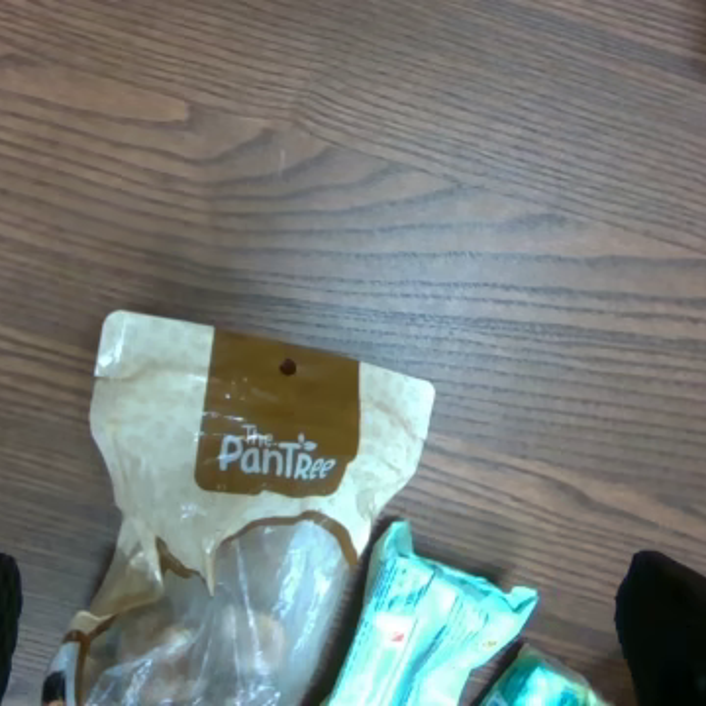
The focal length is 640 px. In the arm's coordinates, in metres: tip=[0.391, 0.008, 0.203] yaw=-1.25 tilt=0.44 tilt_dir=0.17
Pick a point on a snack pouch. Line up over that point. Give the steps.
Snack pouch: at (259, 432)
Going straight down, the gripper lands at: (280, 432)
Error right in the image ≈ -0.008 m
Error up in the image ≈ 0.001 m
Image right, in the arm's axes = (cos(yaw), sin(yaw)) = (cos(-1.25), sin(-1.25)) = (0.315, -0.949)
Image up, in the arm's axes = (-sin(yaw), cos(yaw)) = (0.949, 0.315)
Move = error right × image right + error up × image up = -0.008 × (0.315, -0.949) + 0.001 × (0.949, 0.315) = (-0.002, 0.008) m
Goal = tip + move = (0.391, 0.008) + (-0.002, 0.008) = (0.389, 0.016) m
Length of the move = √((-0.002)² + 0.008²) = 0.008 m
Already lined up (within 0.02 m)? 0.008 < 0.02, so yes
